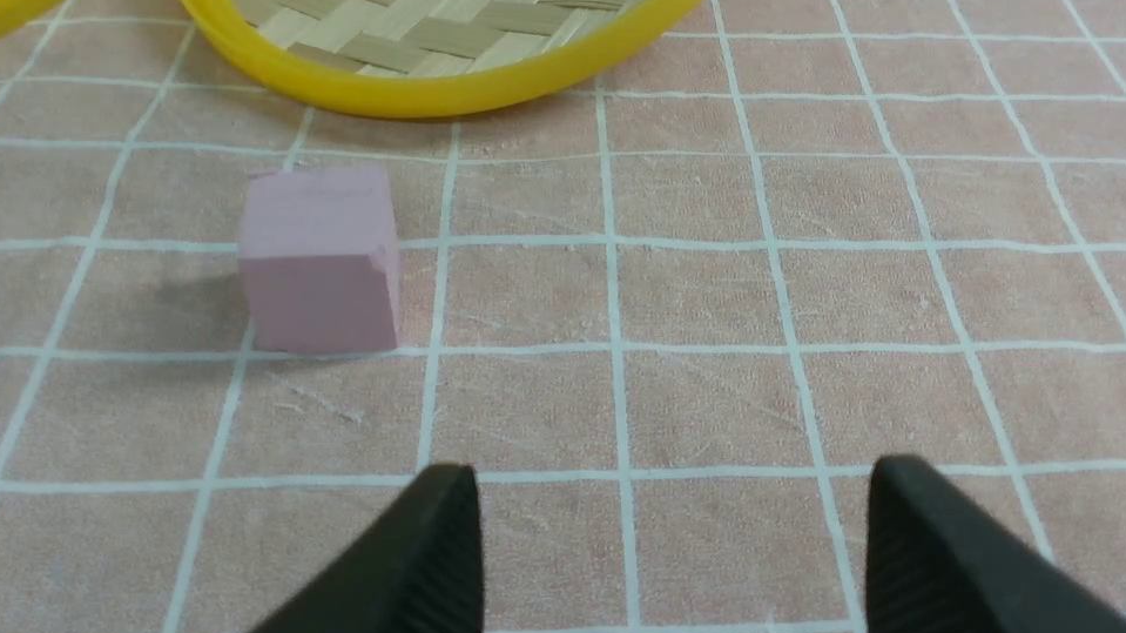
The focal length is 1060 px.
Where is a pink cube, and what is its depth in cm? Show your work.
Pixel: (317, 254)
Edges: (312, 169), (326, 353)
Span in the image = √((326 − 312)² + (353 − 169)²) = 185 px
True span ≈ 4.7 cm
Distance from the camera = focal length × true span / span in the image = 1060 × 4.7 / 185 = 26.9 cm
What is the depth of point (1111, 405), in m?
0.277
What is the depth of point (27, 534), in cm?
23.4
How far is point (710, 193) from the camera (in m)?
0.330
